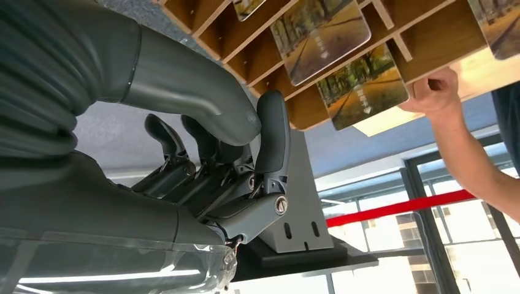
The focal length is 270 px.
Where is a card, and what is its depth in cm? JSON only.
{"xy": [363, 89], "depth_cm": 16.9}
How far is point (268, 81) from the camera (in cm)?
19.9
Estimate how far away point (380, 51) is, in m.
0.161
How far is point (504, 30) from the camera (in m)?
0.127
